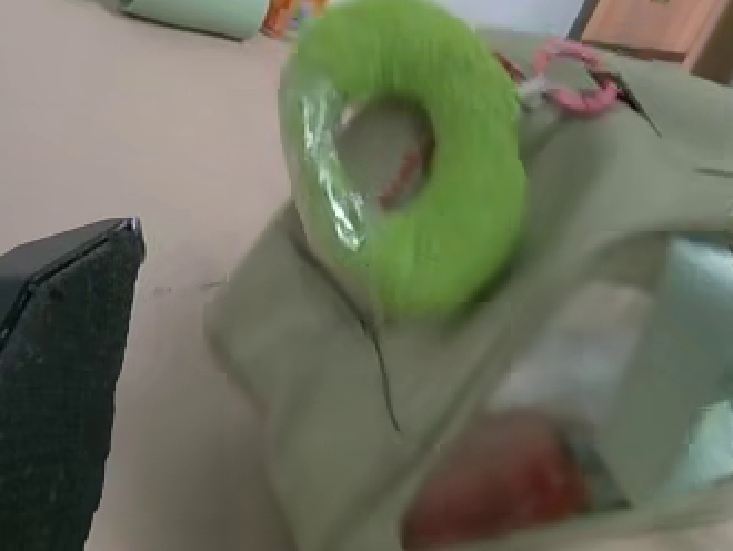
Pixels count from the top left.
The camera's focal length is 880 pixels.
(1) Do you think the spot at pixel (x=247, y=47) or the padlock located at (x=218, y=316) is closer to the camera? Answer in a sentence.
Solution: I can't answer that: there isn't a padlock in the photo.
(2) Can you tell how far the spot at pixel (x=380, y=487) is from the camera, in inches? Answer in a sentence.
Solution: Judging by eye, the spot at pixel (x=380, y=487) is 8.5 inches from the camera.
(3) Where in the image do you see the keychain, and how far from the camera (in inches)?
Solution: (x=414, y=141), 8.5 inches
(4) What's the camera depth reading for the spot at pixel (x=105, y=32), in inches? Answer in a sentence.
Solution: The spot at pixel (x=105, y=32) is at a depth of 24.3 inches.
